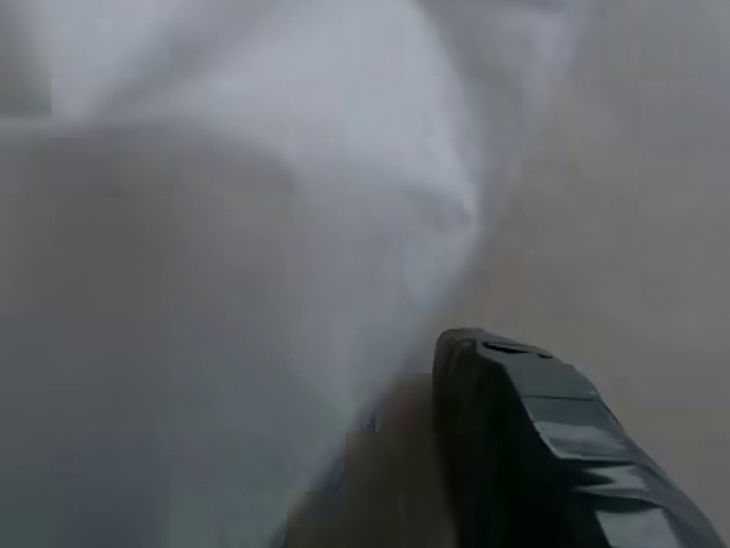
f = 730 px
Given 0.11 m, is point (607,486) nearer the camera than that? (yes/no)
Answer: yes
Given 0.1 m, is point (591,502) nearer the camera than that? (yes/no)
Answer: yes
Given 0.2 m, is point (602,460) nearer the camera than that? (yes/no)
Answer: yes
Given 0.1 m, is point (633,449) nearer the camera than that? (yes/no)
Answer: yes
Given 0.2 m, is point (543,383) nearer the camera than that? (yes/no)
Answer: yes
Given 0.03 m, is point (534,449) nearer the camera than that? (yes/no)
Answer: no
